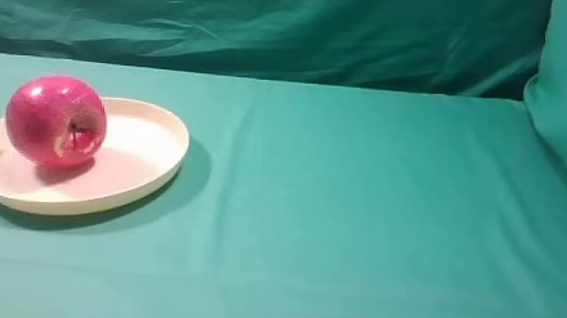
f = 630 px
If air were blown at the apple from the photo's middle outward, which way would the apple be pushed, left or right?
Left
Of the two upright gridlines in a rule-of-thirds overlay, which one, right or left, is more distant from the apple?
Right
